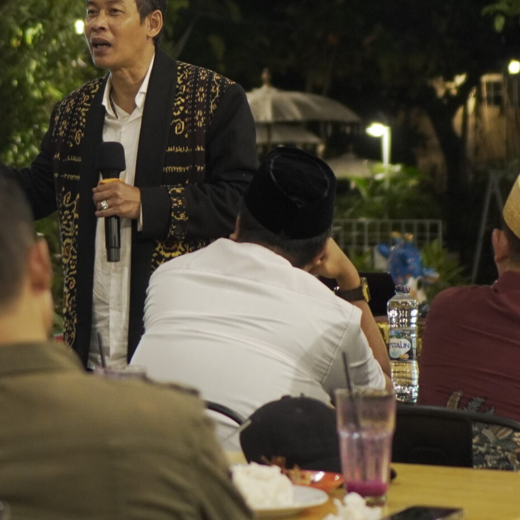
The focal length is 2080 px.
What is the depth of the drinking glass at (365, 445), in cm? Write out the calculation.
Edge pixels: (367, 387), (367, 503)
True span ≈ 15.5 cm
Apparent span = 503 − 387 = 116 px
Distance = focal length × true span ÷ apparent span = 2080 × 15.5 ÷ 116 = 277.9 cm
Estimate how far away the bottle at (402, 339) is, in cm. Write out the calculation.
Edge pixels: (403, 290), (402, 401)
True span ≈ 22.6 cm
Apparent span = √((403 − 402)² + (401 − 290)²) = 111 px
Distance = focal length × true span ÷ apparent span = 2080 × 22.6 ÷ 111 = 423.5 cm
